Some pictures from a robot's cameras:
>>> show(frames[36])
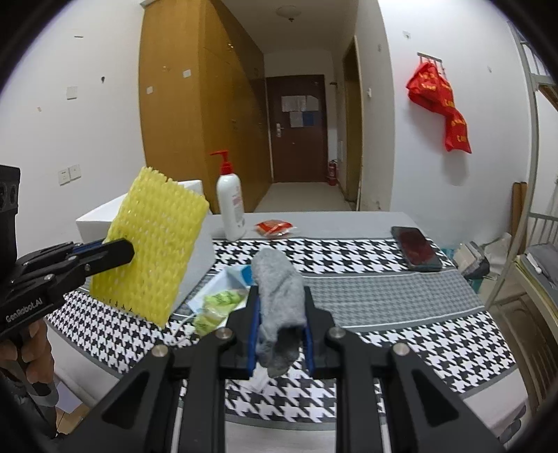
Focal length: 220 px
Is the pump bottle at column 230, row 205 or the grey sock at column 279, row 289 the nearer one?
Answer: the grey sock
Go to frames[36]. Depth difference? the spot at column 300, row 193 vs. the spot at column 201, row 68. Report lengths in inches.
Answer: 86.1 in
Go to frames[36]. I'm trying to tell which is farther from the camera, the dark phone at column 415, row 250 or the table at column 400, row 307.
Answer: the dark phone
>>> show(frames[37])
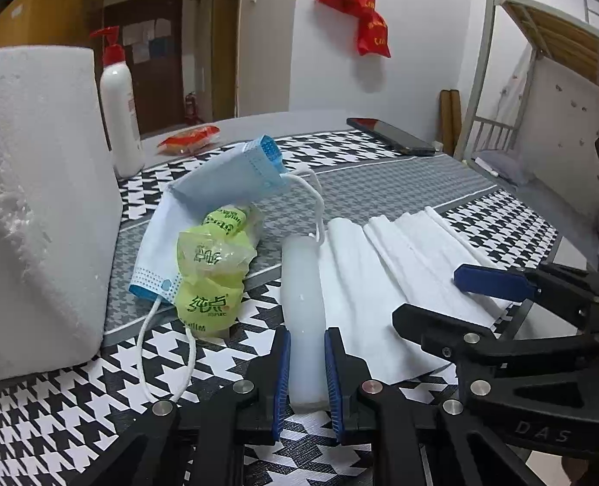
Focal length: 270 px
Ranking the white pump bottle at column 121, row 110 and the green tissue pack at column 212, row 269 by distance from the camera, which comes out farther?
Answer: the white pump bottle
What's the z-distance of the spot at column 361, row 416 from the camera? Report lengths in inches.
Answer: 2.5 in
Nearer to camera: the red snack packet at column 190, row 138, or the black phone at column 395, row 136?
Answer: the red snack packet
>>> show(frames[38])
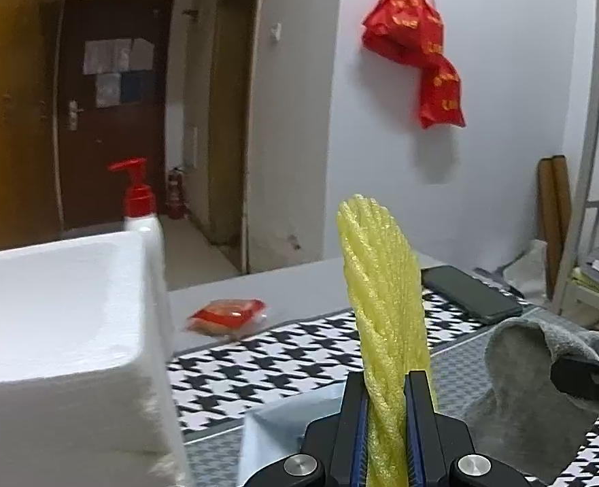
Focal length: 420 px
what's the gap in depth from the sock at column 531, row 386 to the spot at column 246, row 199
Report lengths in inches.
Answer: 82.1 in
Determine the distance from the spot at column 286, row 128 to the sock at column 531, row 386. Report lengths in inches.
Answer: 65.2 in
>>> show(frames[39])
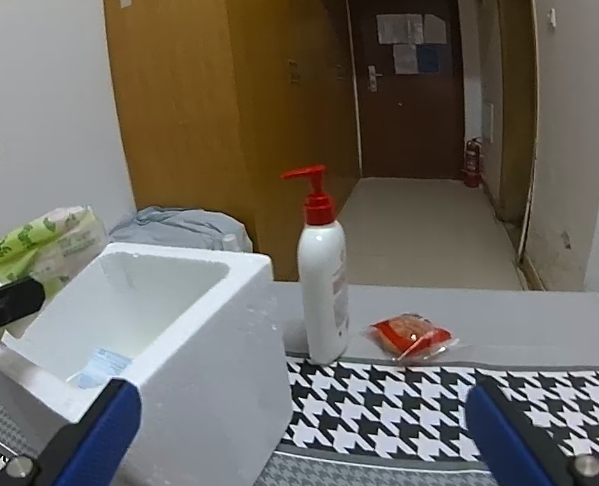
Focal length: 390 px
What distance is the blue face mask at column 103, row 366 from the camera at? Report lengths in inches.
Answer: 10.5 in
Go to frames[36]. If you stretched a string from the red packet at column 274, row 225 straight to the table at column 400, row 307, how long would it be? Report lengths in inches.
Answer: 12.2 in
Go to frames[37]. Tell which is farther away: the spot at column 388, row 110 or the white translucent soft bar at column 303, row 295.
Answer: the spot at column 388, row 110
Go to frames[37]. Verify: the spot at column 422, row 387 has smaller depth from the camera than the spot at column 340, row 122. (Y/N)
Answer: Y
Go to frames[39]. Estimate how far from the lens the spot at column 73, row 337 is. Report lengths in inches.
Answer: 11.3 in
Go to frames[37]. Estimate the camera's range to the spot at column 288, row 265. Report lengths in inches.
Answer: 5.9 in
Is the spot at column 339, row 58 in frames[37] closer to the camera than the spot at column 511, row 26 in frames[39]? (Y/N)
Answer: Y
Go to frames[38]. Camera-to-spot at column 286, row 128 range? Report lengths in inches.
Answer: 68.0 in
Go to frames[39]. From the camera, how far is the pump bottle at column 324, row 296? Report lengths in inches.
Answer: 14.3 in
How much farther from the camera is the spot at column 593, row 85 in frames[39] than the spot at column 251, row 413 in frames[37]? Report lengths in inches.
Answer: 35.2 in
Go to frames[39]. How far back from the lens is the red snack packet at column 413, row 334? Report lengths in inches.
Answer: 15.3 in
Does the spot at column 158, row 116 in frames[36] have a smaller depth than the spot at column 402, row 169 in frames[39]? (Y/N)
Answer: Y
